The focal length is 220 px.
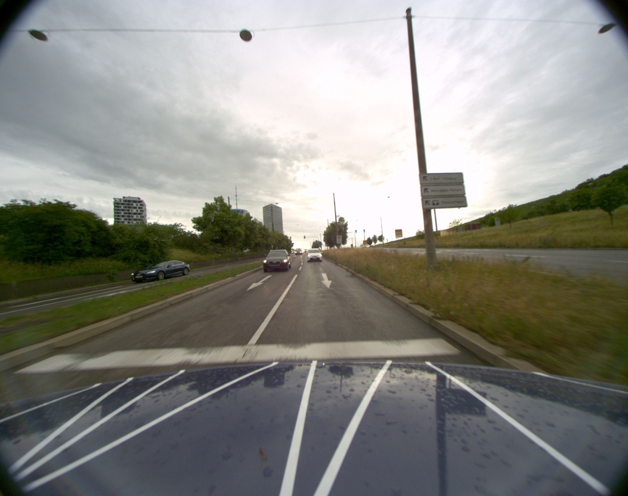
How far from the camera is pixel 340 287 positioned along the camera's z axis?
913 cm

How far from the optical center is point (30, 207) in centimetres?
1357

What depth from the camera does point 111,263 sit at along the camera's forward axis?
55.2 feet

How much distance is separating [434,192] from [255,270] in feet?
40.5

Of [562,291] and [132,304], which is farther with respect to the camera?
[132,304]

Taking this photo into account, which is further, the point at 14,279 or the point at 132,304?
the point at 14,279

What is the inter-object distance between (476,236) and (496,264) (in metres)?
41.7

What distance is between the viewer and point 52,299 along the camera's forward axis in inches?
444

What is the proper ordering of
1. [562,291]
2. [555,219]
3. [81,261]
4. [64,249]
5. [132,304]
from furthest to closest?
[555,219], [81,261], [64,249], [132,304], [562,291]

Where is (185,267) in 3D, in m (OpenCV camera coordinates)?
(-10.83, 1.47, 18.43)

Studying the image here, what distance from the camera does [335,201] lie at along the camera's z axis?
42.8 m

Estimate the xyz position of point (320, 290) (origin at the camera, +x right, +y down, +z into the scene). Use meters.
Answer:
(0.23, 1.59, 8.87)

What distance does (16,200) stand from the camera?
542 inches

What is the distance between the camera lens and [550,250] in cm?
1775

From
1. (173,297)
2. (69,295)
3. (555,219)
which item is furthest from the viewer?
(555,219)

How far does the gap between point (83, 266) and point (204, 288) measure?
12477 millimetres

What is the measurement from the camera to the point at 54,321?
5269 millimetres

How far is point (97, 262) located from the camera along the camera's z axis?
15883 millimetres

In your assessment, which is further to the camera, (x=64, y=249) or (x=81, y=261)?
(x=81, y=261)

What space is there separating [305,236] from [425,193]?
6864cm

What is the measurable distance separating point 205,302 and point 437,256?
11.4 meters

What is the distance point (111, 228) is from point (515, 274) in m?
26.0

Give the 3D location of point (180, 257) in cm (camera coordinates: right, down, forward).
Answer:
(-1476, 73, 2413)
